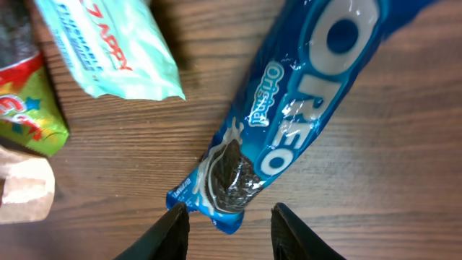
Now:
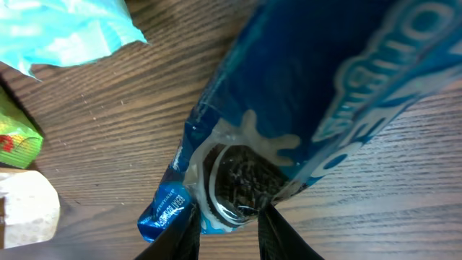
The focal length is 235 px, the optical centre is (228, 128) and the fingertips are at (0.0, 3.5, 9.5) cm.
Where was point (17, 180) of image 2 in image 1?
[25, 164]
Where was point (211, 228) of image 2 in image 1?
[201, 205]
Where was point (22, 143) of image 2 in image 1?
[49, 136]
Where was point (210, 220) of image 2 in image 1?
[202, 197]
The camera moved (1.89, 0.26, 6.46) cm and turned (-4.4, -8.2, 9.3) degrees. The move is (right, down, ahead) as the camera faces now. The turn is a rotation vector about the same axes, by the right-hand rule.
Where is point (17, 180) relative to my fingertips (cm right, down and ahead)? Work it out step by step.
In image 1: (25, 164)
Lens distortion: small
Corrected for the turn = (25, 164) rotated by (4.4, 8.2, -9.3) degrees = (85, 169)
Shift in x = 85 − 17 = 68 px
Pixels from centre = 85 − 228 = -143 px
Depth = (focal length × move right − pixels from centre × move ahead) ÷ shift = (235 × 1.89 − (-143) × 6.46) ÷ 68 = (444.15 − (-923.78)) ÷ 68 = 1367.93 ÷ 68 = 20.1 cm
Right of the camera ≈ -18.3 cm
Down from the camera ≈ 4.5 cm
Offset = (right, down, depth) − fingertips = (-18.3, 4.5, 20.1) − (0.0, 3.5, 9.5) = (-18.3, 1.0, 10.6) cm
Between the fingers? no
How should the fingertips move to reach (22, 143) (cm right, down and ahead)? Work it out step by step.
In image 1: (49, 136)
Lens distortion: small
Corrected for the turn = (49, 136) rotated by (4.4, 8.2, -9.3) degrees = (99, 142)
Shift in x = 99 − 22 = 77 px
Pixels from centre = 99 − 228 = -129 px
Depth = (focal length × move right − pixels from centre × move ahead) ÷ shift = (235 × 1.89 − (-129) × 6.46) ÷ 77 = (444.15 − (-833.34)) ÷ 77 = 1277.49 ÷ 77 = 16.6 cm
Right of the camera ≈ -14.8 cm
Down from the camera ≈ 1.0 cm
Offset = (right, down, depth) − fingertips = (-14.8, 1.0, 16.6) − (0.0, 3.5, 9.5) = (-14.8, -2.5, 7.1) cm
Between the fingers? no
